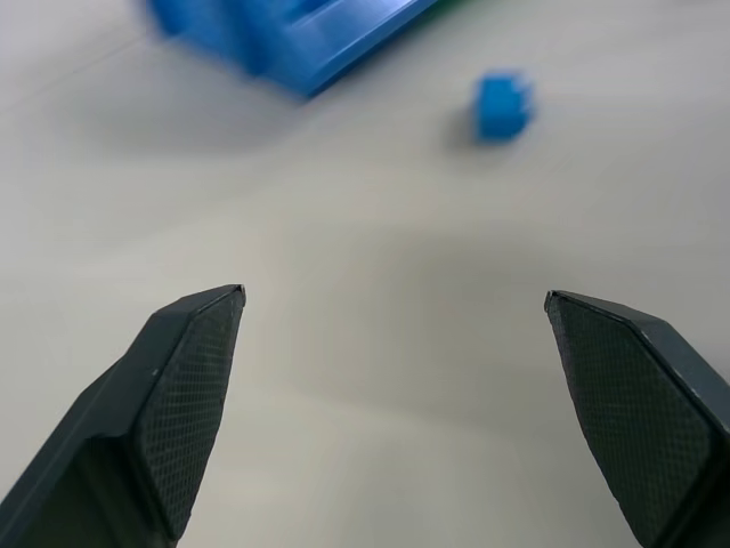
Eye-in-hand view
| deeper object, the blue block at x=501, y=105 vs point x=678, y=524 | The blue block at x=501, y=105 |
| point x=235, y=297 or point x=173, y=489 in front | Point x=173, y=489 |
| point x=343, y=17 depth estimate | 22.0 cm |
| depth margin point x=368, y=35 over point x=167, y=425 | 16.2 cm |
